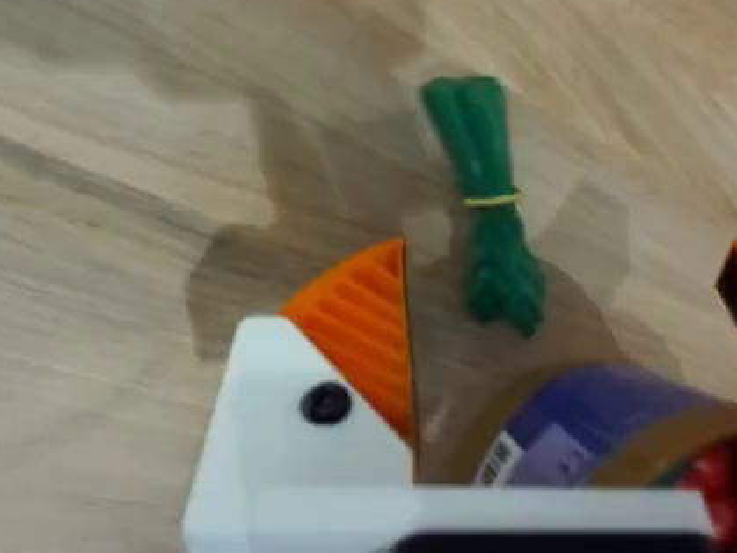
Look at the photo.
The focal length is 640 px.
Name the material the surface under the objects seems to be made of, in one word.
Wood
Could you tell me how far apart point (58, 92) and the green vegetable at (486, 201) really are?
148 mm.
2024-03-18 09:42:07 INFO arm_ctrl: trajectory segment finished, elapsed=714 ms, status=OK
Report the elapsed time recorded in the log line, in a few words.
714 ms
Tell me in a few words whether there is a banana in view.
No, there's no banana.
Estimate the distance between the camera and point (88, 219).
217 mm.
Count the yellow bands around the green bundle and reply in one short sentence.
There is one yellow band around the green bundle.
